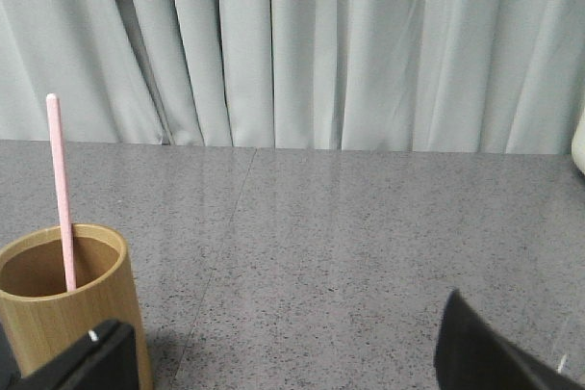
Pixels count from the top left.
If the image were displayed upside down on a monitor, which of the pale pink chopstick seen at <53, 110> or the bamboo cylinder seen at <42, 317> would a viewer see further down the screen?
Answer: the pale pink chopstick
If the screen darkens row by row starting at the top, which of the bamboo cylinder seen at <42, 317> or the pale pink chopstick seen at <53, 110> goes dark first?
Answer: the pale pink chopstick
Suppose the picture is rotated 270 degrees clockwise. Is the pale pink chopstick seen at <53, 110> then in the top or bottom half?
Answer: bottom
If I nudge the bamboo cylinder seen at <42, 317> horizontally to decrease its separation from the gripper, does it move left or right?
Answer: right
